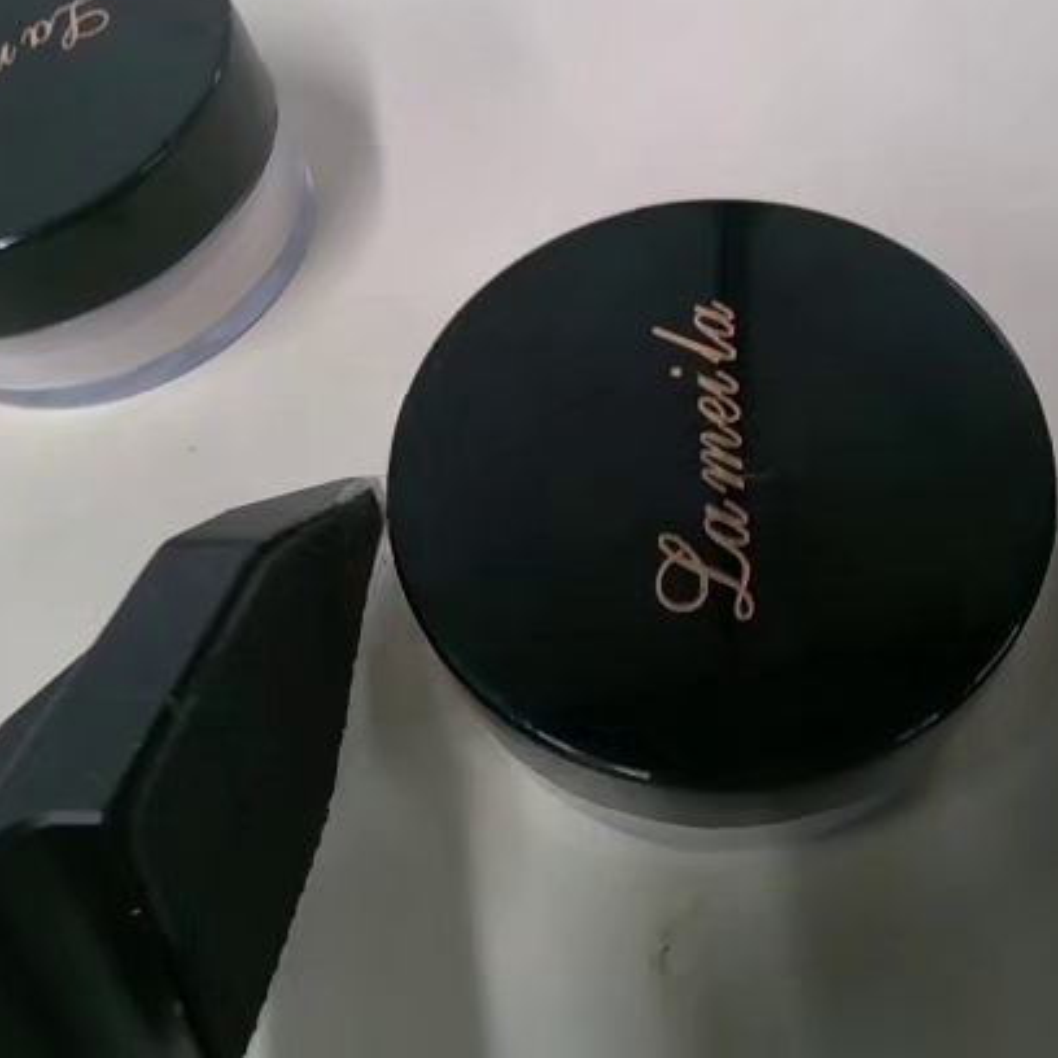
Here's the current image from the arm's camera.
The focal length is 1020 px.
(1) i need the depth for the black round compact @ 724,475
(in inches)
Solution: 3.1
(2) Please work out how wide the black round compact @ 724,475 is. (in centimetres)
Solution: 5.1
